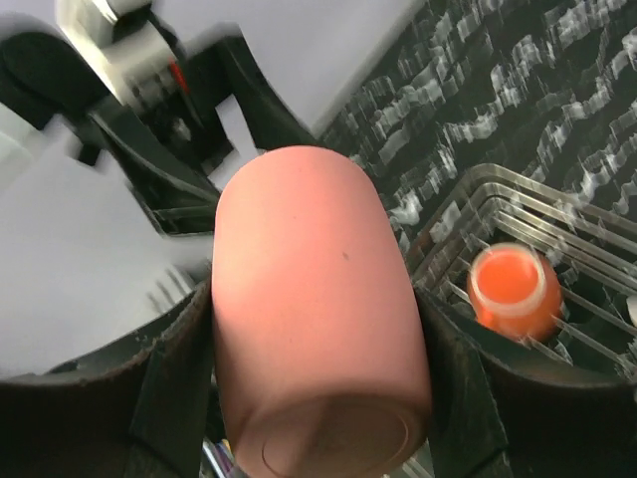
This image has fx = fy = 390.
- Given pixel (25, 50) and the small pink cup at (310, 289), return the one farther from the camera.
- pixel (25, 50)
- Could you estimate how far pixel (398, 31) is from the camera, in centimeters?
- 64.0 centimeters
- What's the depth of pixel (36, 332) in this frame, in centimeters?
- 64.9 centimeters
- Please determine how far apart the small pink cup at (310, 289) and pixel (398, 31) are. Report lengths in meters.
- 0.663 meters
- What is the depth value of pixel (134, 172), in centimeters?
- 24.9 centimeters
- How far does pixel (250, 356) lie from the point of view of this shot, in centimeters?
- 9.5 centimeters
